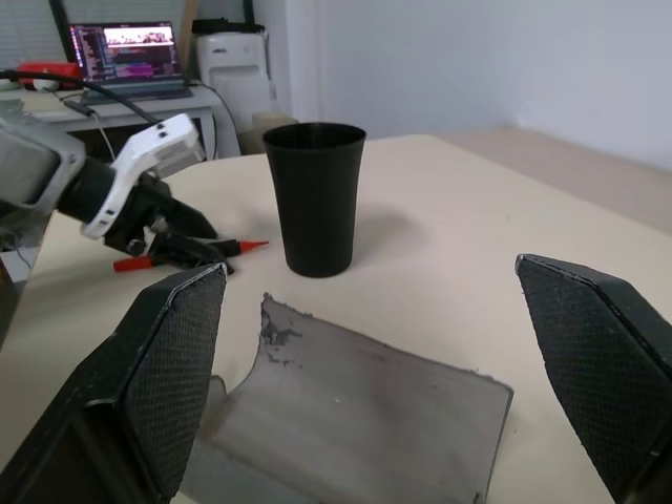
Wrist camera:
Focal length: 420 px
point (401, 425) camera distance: 22.1 centimeters
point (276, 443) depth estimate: 21.6 centimeters
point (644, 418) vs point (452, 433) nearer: Point (644, 418)
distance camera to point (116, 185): 31.1 centimeters
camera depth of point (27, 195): 28.4 centimeters
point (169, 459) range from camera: 6.7 centimeters
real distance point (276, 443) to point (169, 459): 16.4 centimeters
